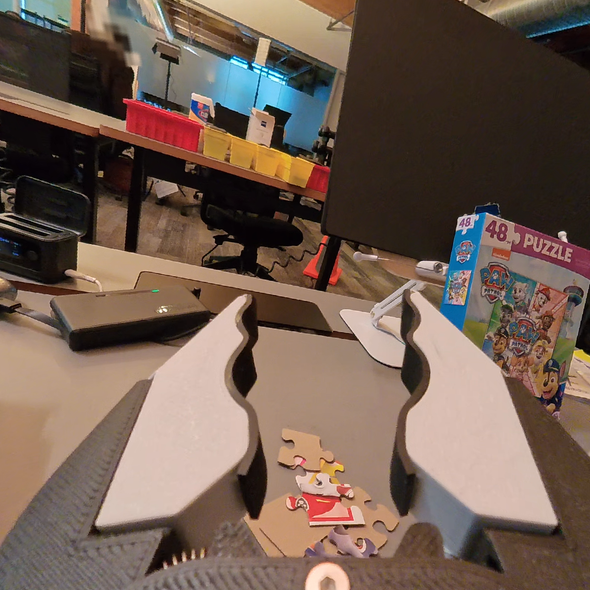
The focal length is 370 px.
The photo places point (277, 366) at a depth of 39.1 cm.
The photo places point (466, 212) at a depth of 42.5 cm.
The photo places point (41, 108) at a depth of 147.0 cm.
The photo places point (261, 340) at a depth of 43.7 cm.
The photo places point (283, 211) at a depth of 188.9 cm.
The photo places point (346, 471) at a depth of 27.4 cm.
